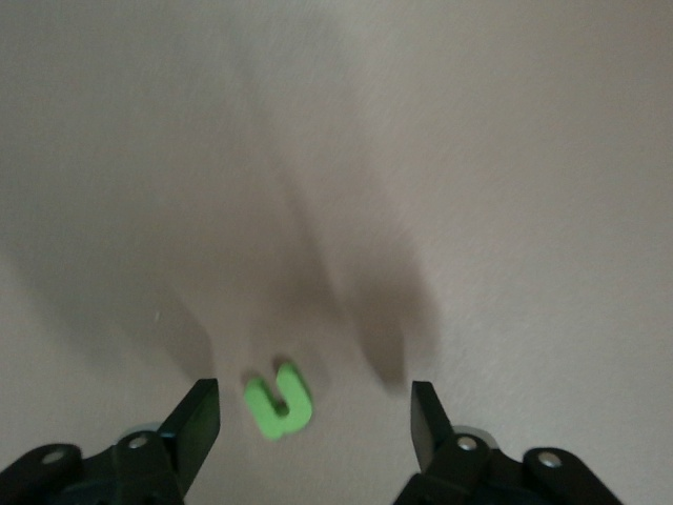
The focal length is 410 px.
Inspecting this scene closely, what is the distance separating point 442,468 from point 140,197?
0.451 feet

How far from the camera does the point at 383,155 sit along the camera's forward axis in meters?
0.153

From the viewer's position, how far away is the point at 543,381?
16.7 cm

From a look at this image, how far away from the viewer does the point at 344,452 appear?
17.1 centimetres

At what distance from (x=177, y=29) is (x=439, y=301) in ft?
0.462

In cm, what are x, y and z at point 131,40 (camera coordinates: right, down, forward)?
(-7.6, -7.9, 14.7)

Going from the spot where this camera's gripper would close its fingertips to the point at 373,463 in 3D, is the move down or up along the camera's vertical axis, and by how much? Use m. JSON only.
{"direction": "down", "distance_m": 0.025}

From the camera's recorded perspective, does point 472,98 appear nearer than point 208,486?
Yes

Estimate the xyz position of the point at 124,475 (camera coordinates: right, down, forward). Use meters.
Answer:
(-0.051, 0.051, 0.095)

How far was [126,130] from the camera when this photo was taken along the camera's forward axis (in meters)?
0.151

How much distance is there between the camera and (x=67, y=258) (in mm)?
158

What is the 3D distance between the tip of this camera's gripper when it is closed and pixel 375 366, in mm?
31

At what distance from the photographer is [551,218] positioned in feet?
0.516

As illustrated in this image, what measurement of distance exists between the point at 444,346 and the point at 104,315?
13.7cm

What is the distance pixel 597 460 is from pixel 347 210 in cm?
15.0

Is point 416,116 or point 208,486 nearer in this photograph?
point 416,116

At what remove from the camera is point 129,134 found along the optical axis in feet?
0.497

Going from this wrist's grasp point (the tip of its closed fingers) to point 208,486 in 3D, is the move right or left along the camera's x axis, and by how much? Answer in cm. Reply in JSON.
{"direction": "left", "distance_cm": 4.6}

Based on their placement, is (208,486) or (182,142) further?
(208,486)

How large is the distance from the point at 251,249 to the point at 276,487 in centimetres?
10.3

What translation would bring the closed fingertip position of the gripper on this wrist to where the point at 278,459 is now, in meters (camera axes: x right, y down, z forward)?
(-0.016, 0.023, 0.007)

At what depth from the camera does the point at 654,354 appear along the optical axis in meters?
0.165

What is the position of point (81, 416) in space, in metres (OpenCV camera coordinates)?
(-0.107, 0.066, 0.168)

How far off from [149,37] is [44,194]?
7.1 cm

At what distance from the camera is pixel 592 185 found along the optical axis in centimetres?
15.5
